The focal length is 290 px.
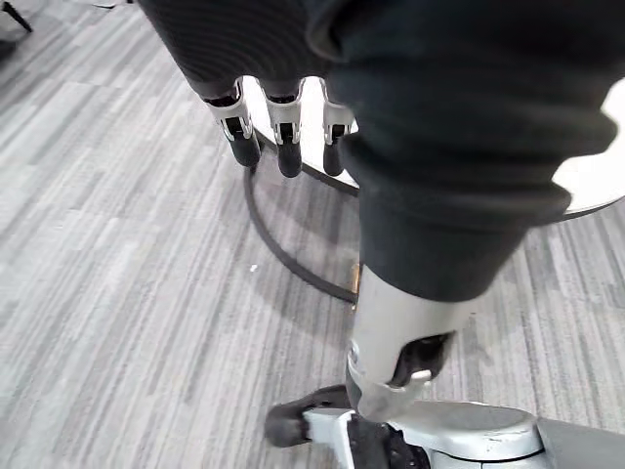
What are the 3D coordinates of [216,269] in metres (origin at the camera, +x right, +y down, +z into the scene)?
(-0.221, 0.054, 0.626)

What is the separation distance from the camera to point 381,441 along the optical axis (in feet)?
0.770

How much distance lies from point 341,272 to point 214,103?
542mm

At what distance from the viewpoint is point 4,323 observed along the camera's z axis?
21.74 inches

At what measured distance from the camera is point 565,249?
2.403 ft

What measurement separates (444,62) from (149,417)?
63.4cm

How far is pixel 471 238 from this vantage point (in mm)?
69

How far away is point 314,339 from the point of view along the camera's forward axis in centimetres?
57.4

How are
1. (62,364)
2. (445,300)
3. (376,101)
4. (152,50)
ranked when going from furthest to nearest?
(152,50), (62,364), (445,300), (376,101)

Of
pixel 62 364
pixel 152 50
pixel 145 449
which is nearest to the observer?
pixel 145 449

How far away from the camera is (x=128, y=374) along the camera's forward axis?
526 mm

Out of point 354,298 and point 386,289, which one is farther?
point 354,298

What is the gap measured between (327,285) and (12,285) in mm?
635

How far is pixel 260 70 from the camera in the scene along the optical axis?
0.275ft

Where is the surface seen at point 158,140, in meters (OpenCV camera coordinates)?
(-0.430, -0.275, 0.785)

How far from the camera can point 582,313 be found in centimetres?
65.3

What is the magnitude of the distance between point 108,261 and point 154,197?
6.82 inches

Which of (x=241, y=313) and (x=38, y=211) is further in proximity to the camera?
(x=38, y=211)

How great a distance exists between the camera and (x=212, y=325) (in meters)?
0.573

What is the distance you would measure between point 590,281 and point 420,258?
2.849ft

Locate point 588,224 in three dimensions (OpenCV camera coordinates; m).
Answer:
(0.706, -0.051, 0.776)

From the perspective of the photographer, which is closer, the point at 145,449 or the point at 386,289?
the point at 386,289

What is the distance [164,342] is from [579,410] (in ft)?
2.619
